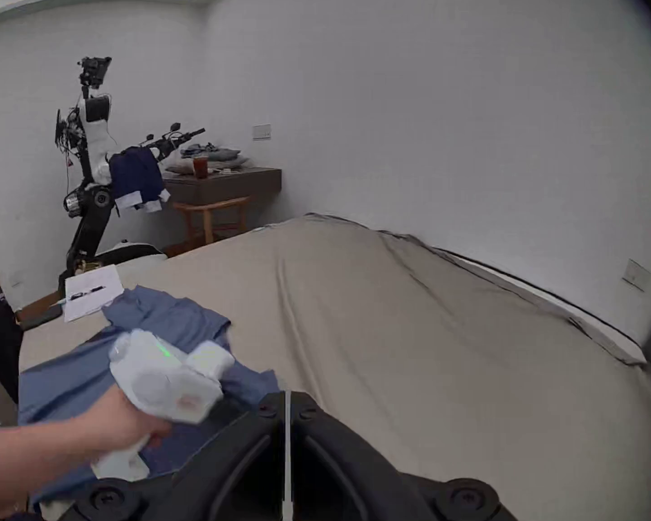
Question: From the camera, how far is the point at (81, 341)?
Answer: 40.8 centimeters

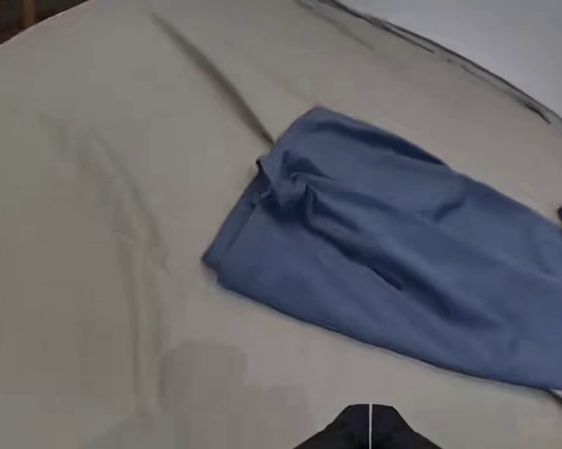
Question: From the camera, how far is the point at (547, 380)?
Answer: 21.0 centimeters

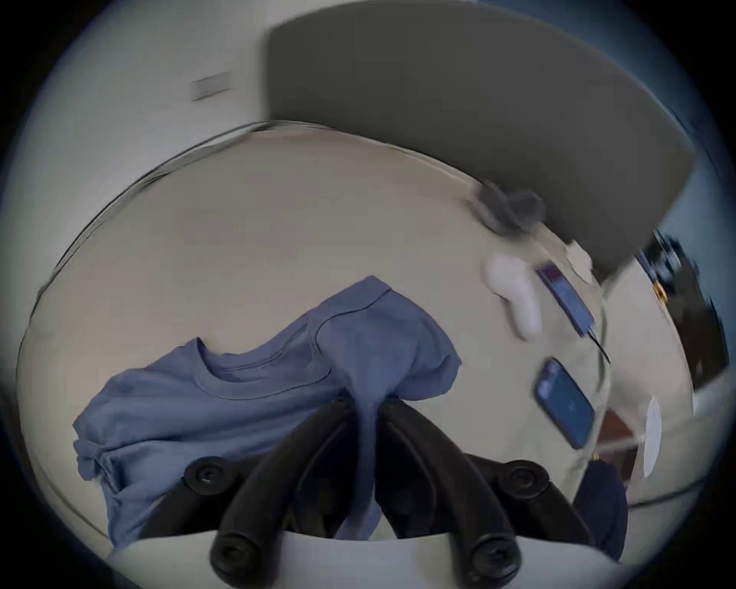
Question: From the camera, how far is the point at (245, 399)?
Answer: 14.9 centimeters

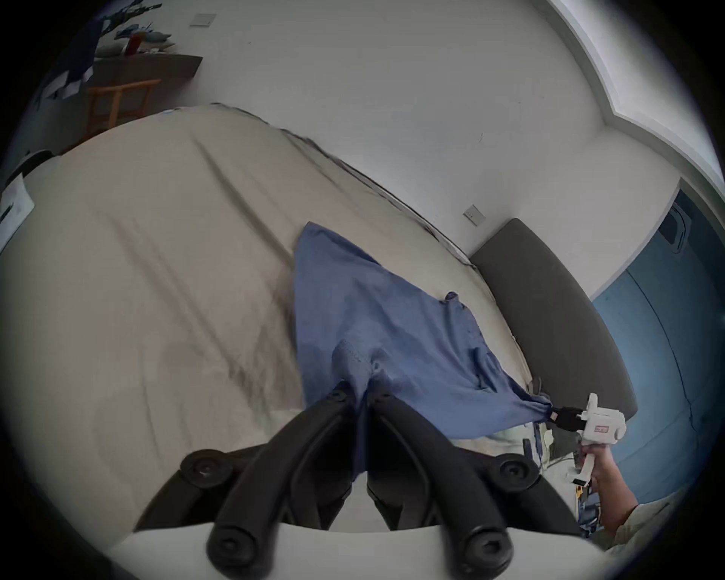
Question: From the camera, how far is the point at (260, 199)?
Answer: 41.4 centimeters

